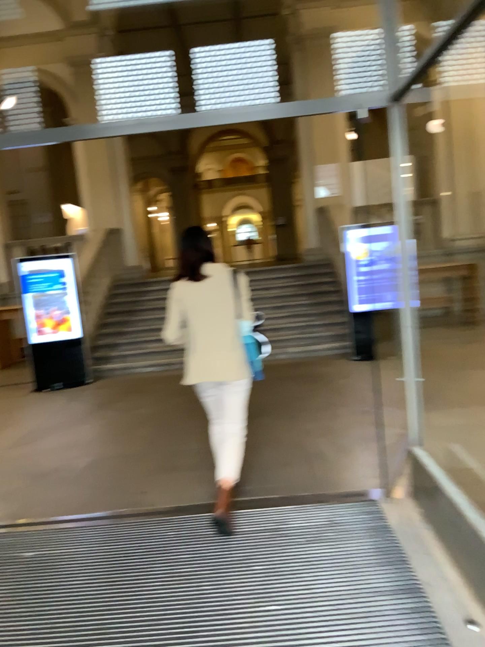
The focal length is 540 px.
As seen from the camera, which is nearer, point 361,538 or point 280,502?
point 361,538

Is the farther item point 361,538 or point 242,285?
point 242,285

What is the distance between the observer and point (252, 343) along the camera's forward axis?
3166 millimetres

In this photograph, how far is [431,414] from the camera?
445 cm

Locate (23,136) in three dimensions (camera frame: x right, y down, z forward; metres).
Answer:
(-1.29, -1.08, 3.17)

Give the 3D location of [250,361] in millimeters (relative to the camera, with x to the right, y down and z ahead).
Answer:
(39, 232, 3154)

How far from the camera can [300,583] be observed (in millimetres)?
2488

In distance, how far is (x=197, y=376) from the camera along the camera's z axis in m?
3.12

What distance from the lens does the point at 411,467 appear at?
3.08 metres

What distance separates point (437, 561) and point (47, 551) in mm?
2062

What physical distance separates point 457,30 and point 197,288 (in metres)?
1.77

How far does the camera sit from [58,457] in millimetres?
4469

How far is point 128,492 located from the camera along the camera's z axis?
3.68 m

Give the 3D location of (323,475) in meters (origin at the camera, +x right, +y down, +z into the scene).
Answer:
(0.54, 1.04, 3.65)

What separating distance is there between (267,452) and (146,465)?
94cm

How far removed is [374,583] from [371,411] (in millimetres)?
2554

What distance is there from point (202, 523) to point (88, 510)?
2.68ft

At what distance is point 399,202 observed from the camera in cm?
319

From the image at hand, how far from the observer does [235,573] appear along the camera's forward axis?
262 cm

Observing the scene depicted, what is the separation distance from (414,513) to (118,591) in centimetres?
160

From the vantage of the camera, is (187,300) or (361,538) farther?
(187,300)
